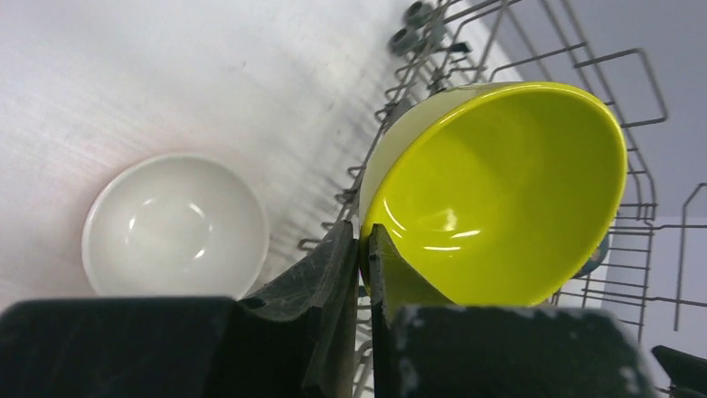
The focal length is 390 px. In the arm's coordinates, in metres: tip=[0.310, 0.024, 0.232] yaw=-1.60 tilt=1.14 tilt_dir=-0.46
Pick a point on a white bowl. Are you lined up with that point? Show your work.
White bowl: at (176, 228)
Going straight down, the gripper lands at: (186, 224)
Offset right in the image ≈ -0.008 m
Offset up in the image ≈ -0.002 m
Image right, in the arm's axes = (cos(yaw), sin(yaw)) = (cos(-1.60), sin(-1.60)) = (-0.029, -1.000)
Image up, in the arm's axes = (-sin(yaw), cos(yaw)) = (1.000, -0.029)
Move = offset right × image right + offset up × image up = -0.008 × (-0.029, -1.000) + (-0.002) × (1.000, -0.029) = (-0.002, 0.008) m
Goal = tip + move = (0.310, 0.024) + (-0.002, 0.008) = (0.308, 0.032) m
Distance to move = √((-0.002)² + 0.008²) = 0.008 m
Lined up (within 0.02 m)? 0.008 < 0.02, so yes
